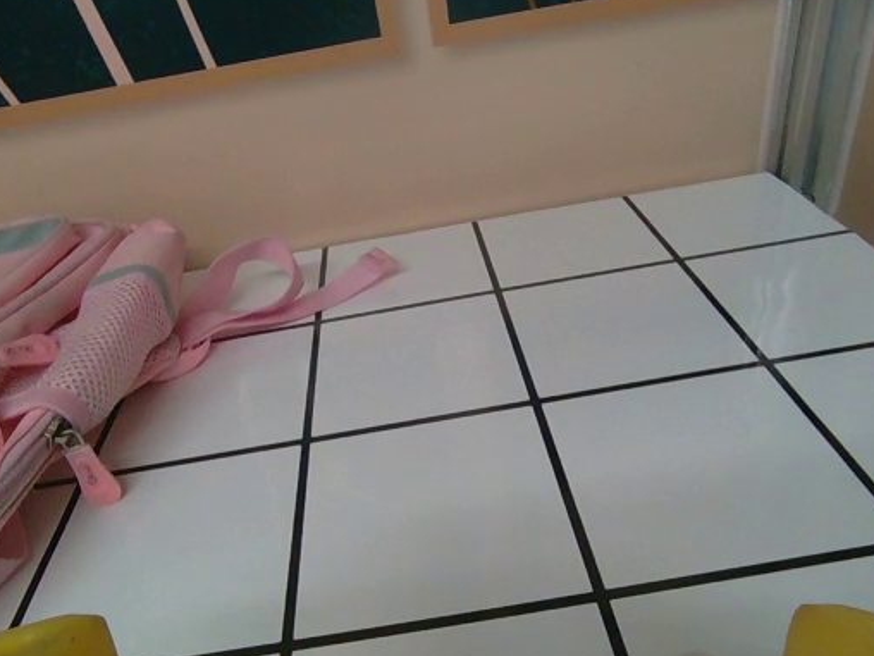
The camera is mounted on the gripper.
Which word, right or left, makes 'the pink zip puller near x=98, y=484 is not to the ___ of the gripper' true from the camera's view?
Right.
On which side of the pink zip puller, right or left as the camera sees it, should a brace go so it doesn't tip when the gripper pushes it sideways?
Left.
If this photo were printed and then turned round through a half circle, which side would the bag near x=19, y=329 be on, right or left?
Right.
